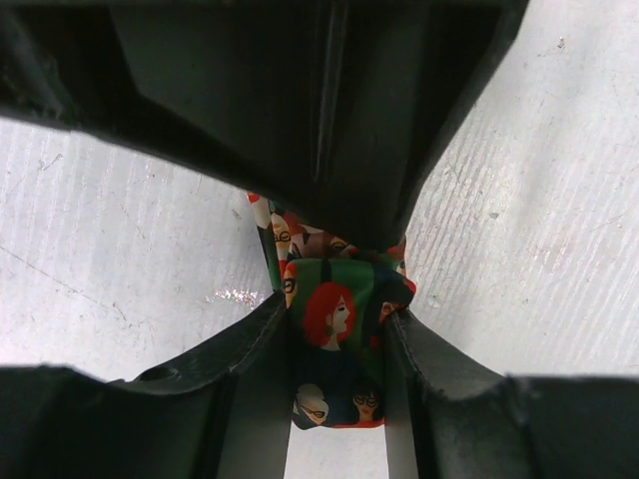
Operator: Give a pixel on the printed fabric, and its distance along the optical axis in inches.
Robot: (x=328, y=299), 5 in
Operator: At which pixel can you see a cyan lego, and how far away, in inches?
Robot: not found
